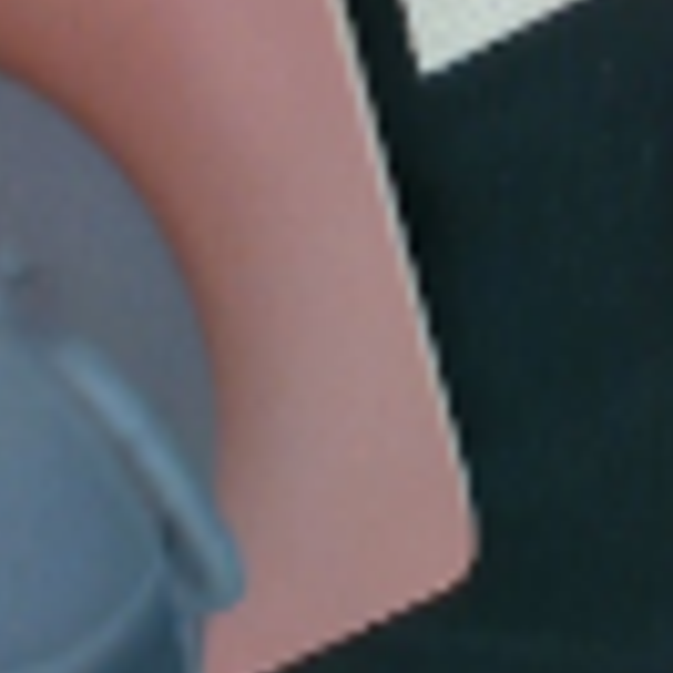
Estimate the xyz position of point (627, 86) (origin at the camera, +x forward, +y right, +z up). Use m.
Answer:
(0.294, 0.069, 0.045)

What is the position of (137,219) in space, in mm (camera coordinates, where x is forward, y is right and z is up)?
(245, -38, 17)

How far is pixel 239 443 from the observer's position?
0.28m

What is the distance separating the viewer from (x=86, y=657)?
0.28 metres

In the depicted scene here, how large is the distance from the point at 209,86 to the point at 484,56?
0.07 metres

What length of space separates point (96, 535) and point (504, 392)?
0.11m

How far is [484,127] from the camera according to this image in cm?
30.1

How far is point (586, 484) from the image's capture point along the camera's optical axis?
33.7 centimetres

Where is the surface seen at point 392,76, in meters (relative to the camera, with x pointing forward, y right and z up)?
(0.297, 0.013, 0.046)

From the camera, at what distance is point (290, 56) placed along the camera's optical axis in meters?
0.25

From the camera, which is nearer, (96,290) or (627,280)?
(96,290)

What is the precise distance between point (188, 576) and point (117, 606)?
0.231 feet

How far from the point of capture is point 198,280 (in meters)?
0.27

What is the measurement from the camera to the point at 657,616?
13.84 inches

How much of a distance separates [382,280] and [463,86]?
0.05 meters

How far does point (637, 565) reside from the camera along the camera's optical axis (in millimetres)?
345

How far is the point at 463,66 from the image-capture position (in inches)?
11.61

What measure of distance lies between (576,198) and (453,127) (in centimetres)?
3.4

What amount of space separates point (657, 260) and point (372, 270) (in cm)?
8.5
